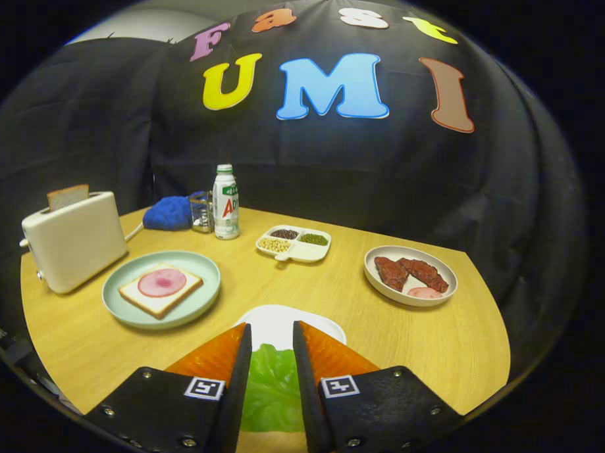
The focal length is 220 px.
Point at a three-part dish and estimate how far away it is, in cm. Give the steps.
Position in the image: (295, 244)
Endpoints: (257, 239), (329, 249)
Span in the image = √((329 − 257)² + (249 − 239)²) = 73 px
True span ≈ 16.6 cm
Depth = focal length × true span / span in the image = 220 × 16.6 / 73 = 50.0 cm
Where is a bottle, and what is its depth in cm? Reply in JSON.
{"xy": [226, 202], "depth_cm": 49.3}
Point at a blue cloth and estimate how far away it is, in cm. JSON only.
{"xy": [168, 214], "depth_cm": 55.7}
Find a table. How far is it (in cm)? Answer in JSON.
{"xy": [110, 349], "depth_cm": 18.4}
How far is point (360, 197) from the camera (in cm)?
60.0
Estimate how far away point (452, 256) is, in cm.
46.4
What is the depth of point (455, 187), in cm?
44.9
